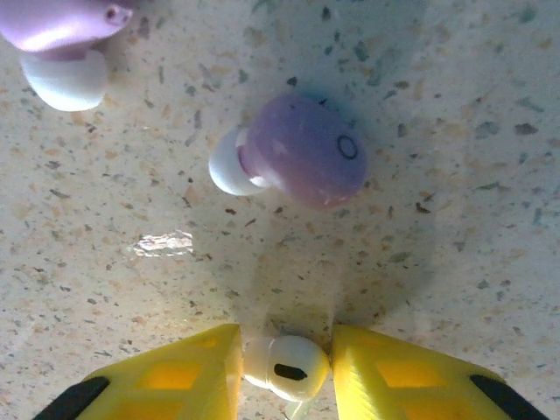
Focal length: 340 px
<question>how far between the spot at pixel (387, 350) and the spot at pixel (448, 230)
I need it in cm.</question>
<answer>2.9 cm</answer>
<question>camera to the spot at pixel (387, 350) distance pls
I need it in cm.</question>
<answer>7.3 cm</answer>
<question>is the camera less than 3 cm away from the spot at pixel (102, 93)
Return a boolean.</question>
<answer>False</answer>
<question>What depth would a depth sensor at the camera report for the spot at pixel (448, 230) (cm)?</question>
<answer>7.2 cm</answer>
